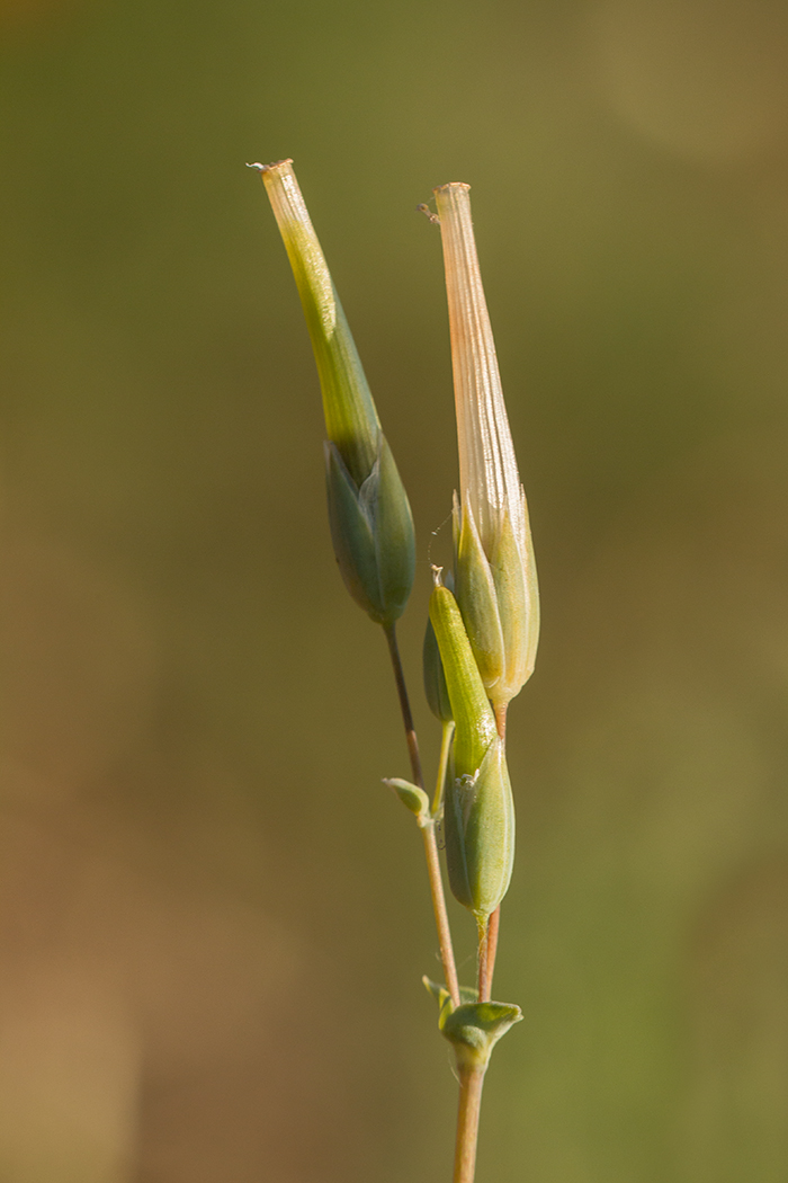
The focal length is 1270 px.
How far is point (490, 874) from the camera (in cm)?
6.0
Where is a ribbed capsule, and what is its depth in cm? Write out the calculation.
Pixel: (484, 477)
Edges: (453, 183), (506, 704)
Apparent span = √((506 - 453)² + (704 - 183)²) = 524 px
Physical span ≈ 2.7 cm
Distance = focal length · physical span / apparent span = 1270 · 2.7 / 524 = 6.5 cm
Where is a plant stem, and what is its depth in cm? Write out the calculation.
Pixel: (427, 827)
Edges: (391, 624), (458, 1004)
Apparent span = √((458 - 391)² + (1004 - 624)²) = 386 px
Physical span ≈ 1.9 cm
Distance = focal length · physical span / apparent span = 1270 · 1.9 / 386 = 6.3 cm
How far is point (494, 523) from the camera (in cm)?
6.5
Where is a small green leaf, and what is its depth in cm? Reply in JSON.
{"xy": [478, 1031], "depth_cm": 6.0}
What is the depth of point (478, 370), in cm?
6.5
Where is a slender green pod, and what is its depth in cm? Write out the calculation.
Pixel: (348, 426)
Edges: (284, 160), (393, 621)
Apparent span = √((393 - 284)² + (621 - 160)²) = 474 px
Physical span ≈ 2.4 cm
Distance = focal length · physical span / apparent span = 1270 · 2.4 / 474 = 6.4 cm
